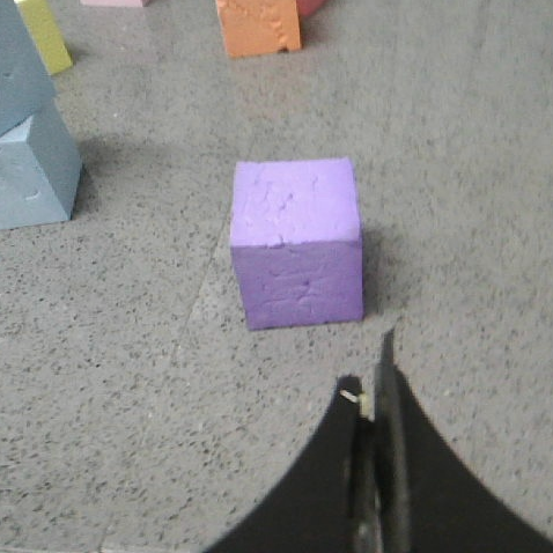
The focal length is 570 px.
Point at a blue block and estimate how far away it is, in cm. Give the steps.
Location: (37, 159)
Edge pixels: (38, 111), (38, 223)
Size in the image = 223 − 111 = 112 px
Real size ≈ 6.5 cm
Depth = focal length × real size / size in the image = 570 × 6.5 / 112 = 33.1 cm
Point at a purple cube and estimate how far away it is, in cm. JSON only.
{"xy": [294, 235], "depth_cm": 25.2}
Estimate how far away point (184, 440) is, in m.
0.248
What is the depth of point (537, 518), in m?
0.224
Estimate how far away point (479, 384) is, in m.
0.266
